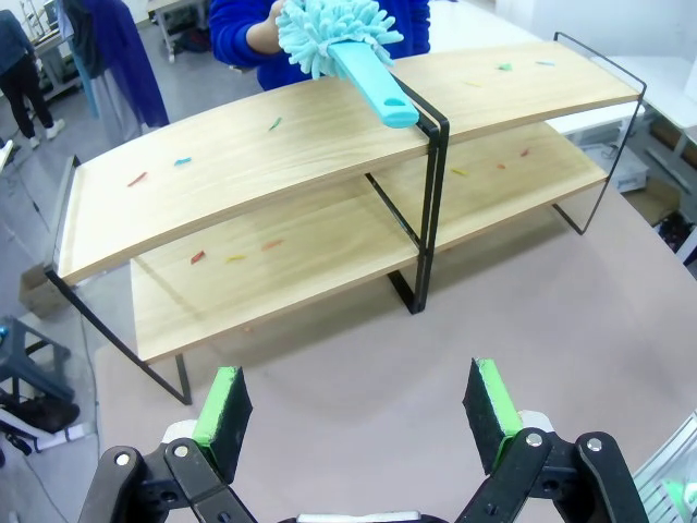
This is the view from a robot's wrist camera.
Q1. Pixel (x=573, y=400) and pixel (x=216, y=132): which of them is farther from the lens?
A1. pixel (x=573, y=400)

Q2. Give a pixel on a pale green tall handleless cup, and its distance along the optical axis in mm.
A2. The camera can't see the pale green tall handleless cup from here.

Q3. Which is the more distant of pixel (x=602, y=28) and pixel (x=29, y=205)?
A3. pixel (x=29, y=205)

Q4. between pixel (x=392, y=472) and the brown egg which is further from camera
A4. This image doesn't seem to have a brown egg in it.

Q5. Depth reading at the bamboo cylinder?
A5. I don't see the bamboo cylinder anywhere in the frame.

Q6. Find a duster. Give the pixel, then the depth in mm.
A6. (x=332, y=24), 299mm

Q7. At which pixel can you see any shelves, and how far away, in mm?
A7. (x=272, y=153), 381mm

